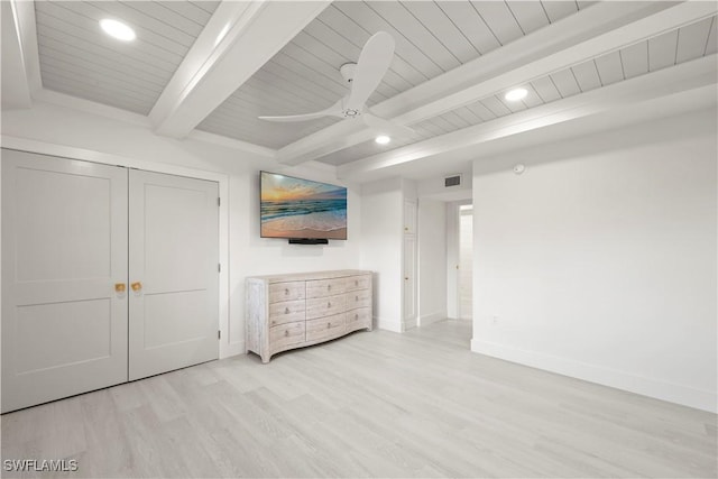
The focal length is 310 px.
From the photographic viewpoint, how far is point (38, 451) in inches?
76.7

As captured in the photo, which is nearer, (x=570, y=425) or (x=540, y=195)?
(x=570, y=425)

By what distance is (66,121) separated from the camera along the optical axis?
2.68 m

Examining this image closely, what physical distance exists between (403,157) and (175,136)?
258cm

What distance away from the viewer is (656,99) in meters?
2.31

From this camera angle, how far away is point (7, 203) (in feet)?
7.87

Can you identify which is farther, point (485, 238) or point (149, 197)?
point (485, 238)

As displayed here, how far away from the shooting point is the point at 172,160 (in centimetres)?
324

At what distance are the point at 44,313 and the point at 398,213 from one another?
402cm

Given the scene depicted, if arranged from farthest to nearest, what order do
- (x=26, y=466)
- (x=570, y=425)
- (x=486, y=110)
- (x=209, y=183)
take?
1. (x=209, y=183)
2. (x=486, y=110)
3. (x=570, y=425)
4. (x=26, y=466)

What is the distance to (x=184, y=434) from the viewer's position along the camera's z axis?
6.95 ft

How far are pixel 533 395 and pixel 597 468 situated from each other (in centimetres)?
89

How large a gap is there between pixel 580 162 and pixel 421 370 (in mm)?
2641

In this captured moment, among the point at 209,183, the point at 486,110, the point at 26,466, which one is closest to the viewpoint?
the point at 26,466

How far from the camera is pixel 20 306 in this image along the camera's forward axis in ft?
8.06

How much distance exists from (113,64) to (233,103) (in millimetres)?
866

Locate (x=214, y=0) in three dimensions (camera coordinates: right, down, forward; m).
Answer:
(-0.78, -1.29, 1.67)

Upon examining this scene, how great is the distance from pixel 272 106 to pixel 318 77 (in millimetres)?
663

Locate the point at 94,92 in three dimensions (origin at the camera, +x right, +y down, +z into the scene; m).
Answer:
(-2.24, -1.24, 2.62)

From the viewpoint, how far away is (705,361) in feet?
8.15

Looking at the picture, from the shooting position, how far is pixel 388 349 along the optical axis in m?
3.88

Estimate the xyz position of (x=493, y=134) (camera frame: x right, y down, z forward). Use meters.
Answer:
(1.36, -1.07, 3.13)

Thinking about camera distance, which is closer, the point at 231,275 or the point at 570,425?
the point at 570,425
